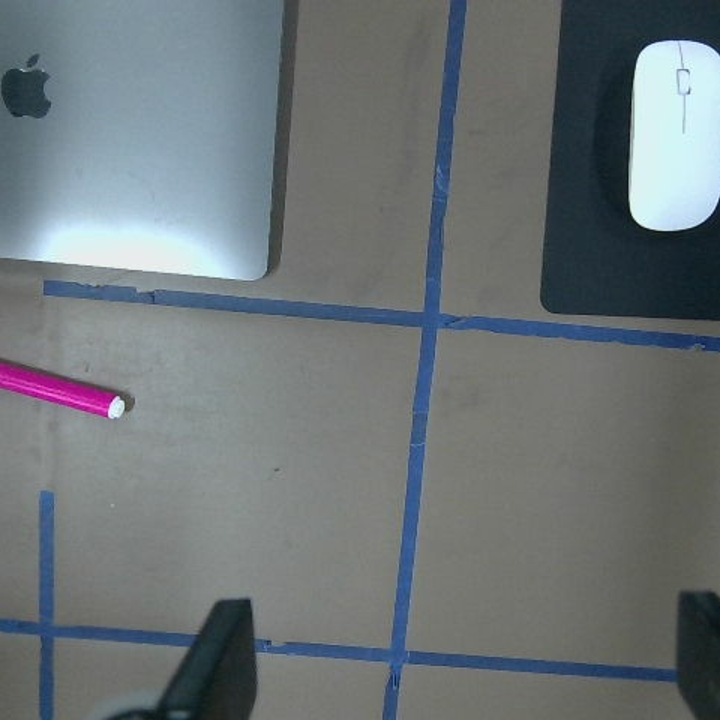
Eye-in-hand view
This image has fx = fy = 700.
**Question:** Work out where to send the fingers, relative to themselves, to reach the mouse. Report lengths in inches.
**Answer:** 5.9 inches right / 7.5 inches up / 11.0 inches forward

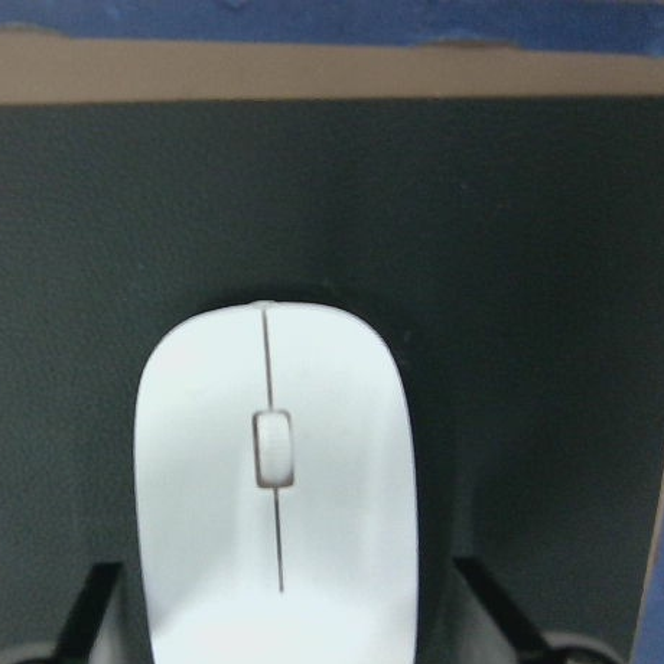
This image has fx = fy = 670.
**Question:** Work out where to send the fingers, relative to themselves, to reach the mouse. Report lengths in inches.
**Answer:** 0.1 inches left / 1.2 inches up / 0.8 inches back

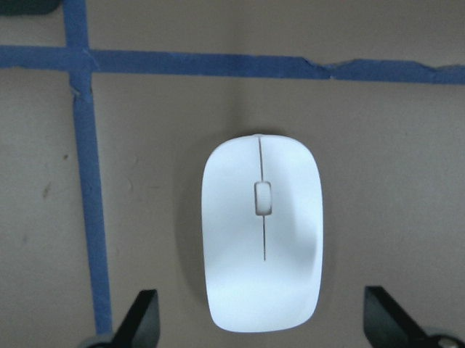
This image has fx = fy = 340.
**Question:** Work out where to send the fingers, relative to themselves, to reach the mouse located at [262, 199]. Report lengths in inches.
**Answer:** 0.1 inches right / 1.8 inches up / 0.0 inches forward

